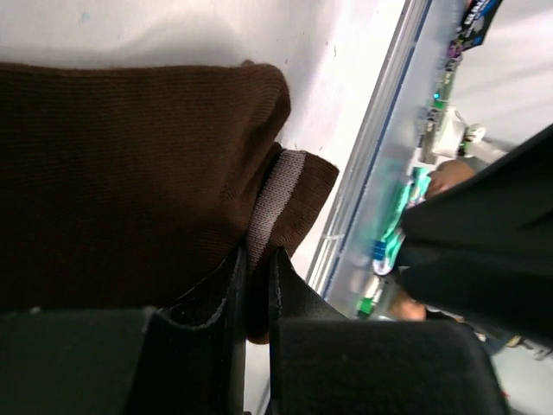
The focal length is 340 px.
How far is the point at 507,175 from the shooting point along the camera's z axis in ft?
0.39

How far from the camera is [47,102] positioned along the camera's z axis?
6.3 cm

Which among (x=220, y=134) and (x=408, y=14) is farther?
(x=408, y=14)

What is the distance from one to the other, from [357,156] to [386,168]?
0.603 ft

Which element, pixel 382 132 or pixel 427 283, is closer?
pixel 427 283

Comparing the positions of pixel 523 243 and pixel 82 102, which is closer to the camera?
pixel 82 102

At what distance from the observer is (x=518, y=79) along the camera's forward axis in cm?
86.5

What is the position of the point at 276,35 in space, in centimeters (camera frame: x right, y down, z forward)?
(0.1, -6.8, 13.1)

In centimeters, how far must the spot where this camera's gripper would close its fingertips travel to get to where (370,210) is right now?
33.9

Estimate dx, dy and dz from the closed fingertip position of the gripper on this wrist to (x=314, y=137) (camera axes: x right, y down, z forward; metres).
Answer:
(0.030, -0.061, 0.053)

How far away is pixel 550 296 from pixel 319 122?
0.449 feet

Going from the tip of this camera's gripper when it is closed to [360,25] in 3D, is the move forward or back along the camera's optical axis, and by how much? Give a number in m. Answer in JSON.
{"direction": "forward", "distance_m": 0.060}

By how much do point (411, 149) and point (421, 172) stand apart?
2.55 inches

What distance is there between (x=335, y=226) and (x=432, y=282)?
18.5 centimetres

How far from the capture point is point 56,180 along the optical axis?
0.07m

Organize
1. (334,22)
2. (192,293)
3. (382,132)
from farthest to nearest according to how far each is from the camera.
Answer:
1. (382,132)
2. (334,22)
3. (192,293)

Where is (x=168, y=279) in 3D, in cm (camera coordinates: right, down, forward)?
(-3.5, 2.3, 11.0)

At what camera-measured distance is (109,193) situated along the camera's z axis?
3.18 inches

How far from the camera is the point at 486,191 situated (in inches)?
4.67

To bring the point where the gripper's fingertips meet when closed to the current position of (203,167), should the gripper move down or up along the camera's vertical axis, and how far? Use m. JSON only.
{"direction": "up", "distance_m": 0.030}

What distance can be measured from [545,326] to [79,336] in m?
0.14

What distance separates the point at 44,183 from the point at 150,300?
0.05 meters

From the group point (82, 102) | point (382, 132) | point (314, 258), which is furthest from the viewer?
point (382, 132)

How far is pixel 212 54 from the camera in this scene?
10.3 cm

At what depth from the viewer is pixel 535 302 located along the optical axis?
4.86 inches

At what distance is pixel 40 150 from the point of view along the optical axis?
0.07 metres

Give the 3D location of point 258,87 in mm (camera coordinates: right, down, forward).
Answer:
(-5, -40, 110)
